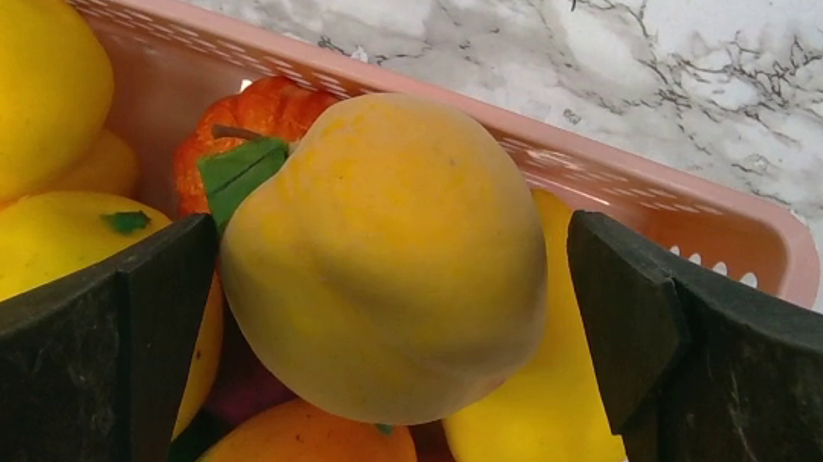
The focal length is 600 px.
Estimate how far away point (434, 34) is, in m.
0.248
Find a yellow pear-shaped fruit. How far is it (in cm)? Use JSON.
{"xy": [387, 264], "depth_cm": 11.8}
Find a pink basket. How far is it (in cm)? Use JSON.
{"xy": [182, 55], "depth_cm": 24.6}
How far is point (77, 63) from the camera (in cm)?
17.3
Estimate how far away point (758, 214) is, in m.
0.162
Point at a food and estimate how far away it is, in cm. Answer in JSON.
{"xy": [298, 458], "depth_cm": 15.4}
